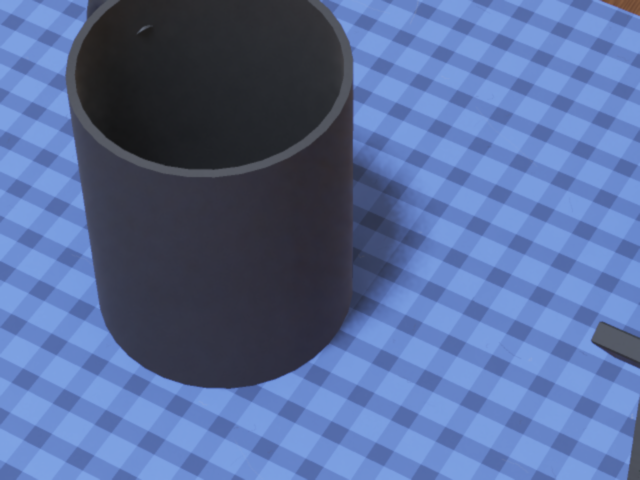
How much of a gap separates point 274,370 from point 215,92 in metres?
0.100

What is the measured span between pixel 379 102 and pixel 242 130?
0.076 m

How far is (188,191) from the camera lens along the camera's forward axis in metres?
0.655

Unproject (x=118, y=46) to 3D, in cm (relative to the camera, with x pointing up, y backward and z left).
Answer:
(6.4, -71.1, 6.7)

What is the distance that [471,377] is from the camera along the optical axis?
740 millimetres

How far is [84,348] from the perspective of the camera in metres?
0.749

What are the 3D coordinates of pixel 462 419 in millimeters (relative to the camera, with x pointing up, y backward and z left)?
(-61, -729, -49)

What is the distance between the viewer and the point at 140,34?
0.715 m

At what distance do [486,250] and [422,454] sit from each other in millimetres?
91

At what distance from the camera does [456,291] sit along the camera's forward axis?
0.763 meters

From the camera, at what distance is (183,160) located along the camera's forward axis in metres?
0.774

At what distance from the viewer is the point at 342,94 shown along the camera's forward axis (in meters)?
0.670

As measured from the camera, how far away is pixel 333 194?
0.691 metres

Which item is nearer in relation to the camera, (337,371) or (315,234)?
(315,234)

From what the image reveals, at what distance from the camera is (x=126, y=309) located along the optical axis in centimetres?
72.3

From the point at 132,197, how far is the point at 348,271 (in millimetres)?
103

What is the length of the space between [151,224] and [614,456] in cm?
17.7

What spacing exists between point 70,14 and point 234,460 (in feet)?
0.726

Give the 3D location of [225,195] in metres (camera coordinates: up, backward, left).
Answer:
(0.014, -0.657, 0.029)
